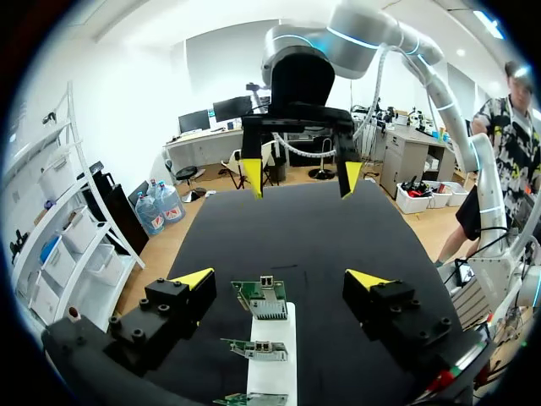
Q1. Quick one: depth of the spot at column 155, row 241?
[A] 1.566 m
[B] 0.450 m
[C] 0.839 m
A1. A

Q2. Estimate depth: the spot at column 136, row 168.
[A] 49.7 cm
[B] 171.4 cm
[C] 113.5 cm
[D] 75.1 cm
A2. B

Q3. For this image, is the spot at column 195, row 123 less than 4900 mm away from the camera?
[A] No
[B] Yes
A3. B

